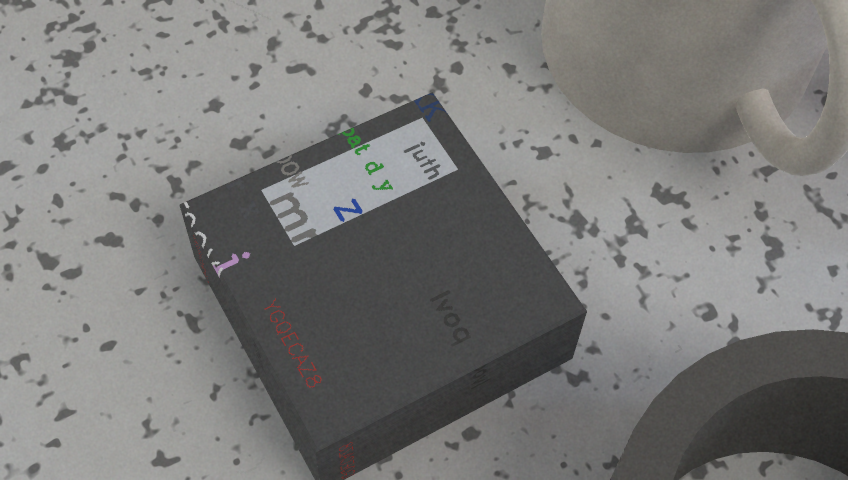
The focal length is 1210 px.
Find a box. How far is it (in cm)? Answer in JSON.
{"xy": [381, 286], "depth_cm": 30.0}
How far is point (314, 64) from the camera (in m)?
0.37
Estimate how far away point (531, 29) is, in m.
0.38
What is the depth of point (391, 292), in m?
0.30
